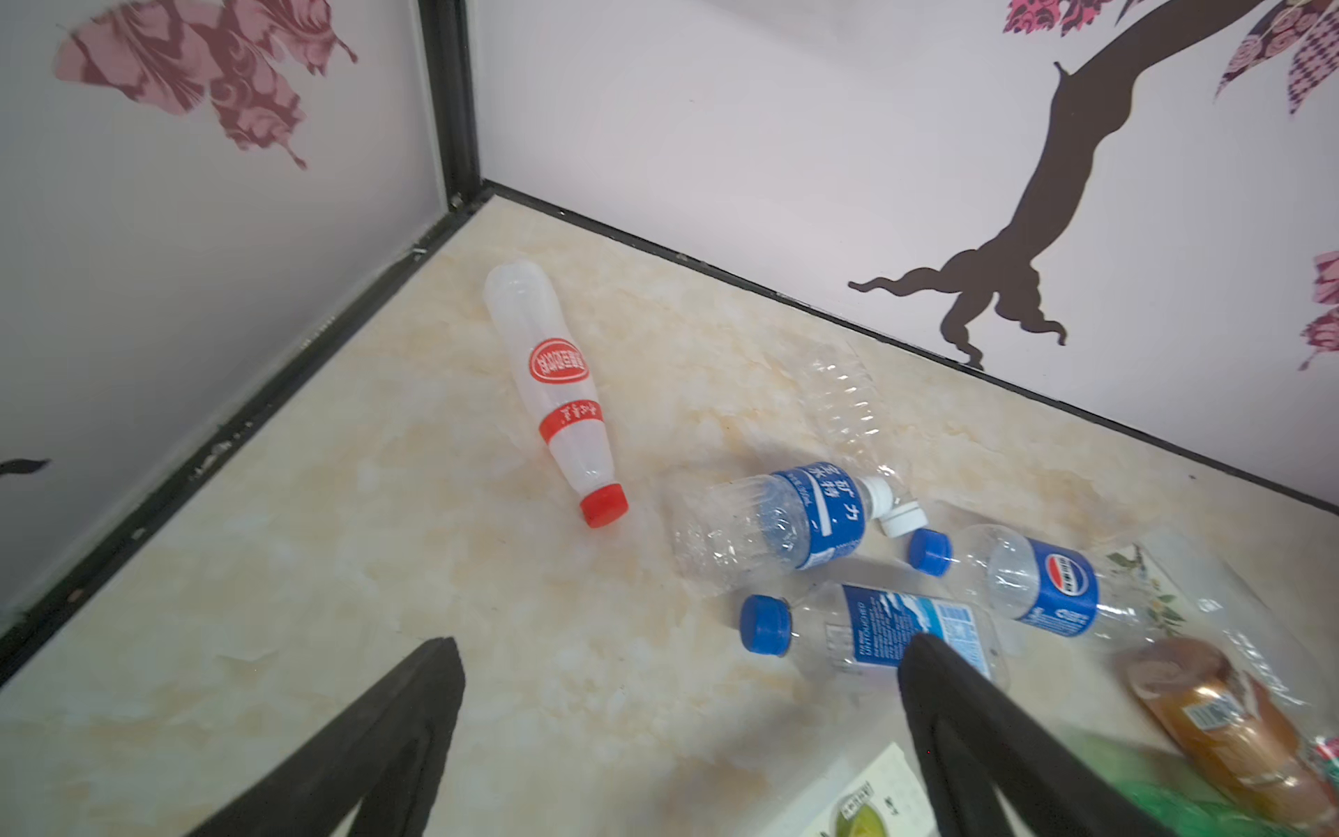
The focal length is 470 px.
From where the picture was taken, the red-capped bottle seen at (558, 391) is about 326 millimeters away.
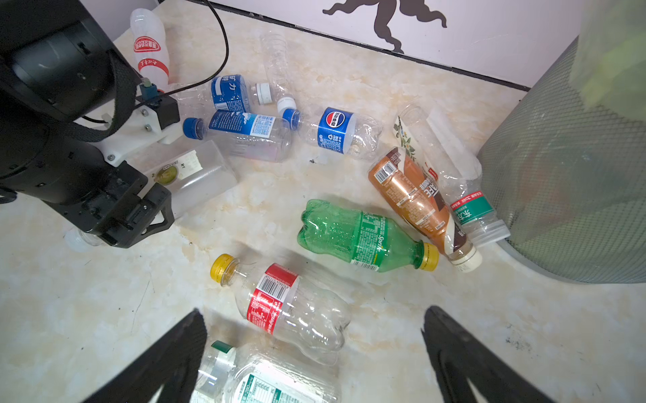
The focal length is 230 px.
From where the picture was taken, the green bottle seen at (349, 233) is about 253 millimeters away.
